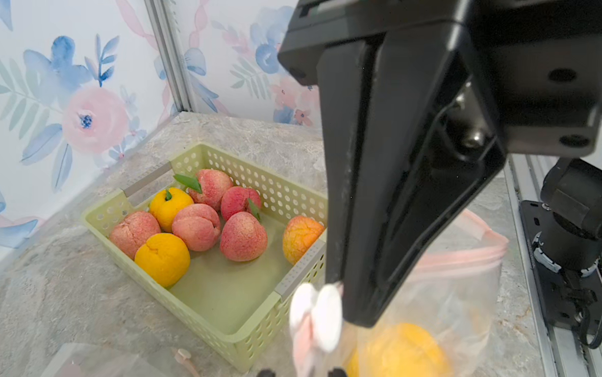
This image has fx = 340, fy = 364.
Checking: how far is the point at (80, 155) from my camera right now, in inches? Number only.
25.3
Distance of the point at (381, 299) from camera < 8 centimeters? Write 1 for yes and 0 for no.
0
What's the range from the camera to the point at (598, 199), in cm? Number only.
35.3
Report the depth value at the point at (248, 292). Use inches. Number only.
17.6
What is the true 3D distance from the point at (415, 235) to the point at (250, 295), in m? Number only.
0.363
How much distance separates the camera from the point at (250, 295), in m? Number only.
0.445
